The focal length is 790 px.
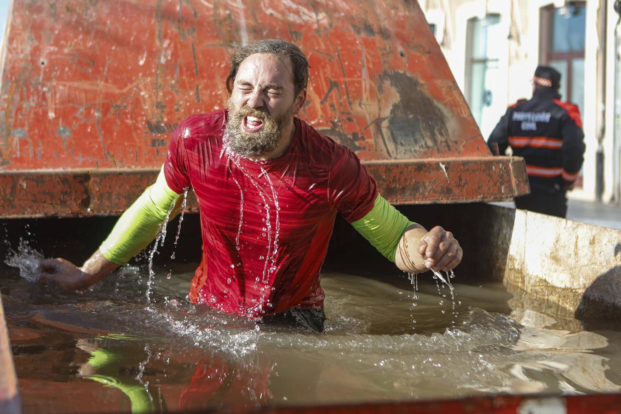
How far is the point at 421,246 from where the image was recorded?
2740 millimetres

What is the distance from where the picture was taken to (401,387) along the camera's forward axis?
244 centimetres

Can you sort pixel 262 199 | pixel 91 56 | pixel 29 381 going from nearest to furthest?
pixel 29 381 < pixel 262 199 < pixel 91 56

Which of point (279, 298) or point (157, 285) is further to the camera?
point (157, 285)

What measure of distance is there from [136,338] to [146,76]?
5.11 ft

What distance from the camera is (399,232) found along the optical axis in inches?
119

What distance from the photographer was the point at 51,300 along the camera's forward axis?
11.6 feet

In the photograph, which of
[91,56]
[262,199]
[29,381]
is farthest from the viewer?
[91,56]

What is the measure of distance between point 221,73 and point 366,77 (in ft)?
2.56

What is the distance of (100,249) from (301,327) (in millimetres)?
875

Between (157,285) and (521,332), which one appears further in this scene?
(157,285)

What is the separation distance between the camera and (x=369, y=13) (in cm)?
452

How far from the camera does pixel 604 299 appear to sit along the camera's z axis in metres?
3.50

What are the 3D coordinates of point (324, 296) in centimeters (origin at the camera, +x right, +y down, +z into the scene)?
(7, 44, 385)

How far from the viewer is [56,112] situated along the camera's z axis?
377cm

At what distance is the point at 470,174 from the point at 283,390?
194cm

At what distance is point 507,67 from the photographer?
14078 millimetres

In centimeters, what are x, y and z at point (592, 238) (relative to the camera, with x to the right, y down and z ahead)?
(126, 14, 355)

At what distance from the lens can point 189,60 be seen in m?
4.06

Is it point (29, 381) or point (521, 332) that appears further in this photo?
point (521, 332)

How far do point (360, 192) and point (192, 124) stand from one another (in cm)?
68

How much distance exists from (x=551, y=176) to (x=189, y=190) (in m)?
3.51

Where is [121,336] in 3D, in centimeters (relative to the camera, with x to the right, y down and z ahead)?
(-70, 48, 293)
